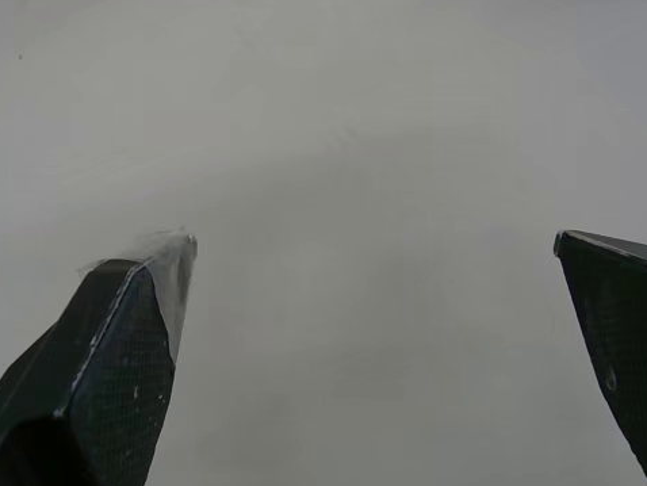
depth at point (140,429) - 7.3 cm
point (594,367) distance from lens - 9.0 cm
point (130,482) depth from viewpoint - 7.0 cm
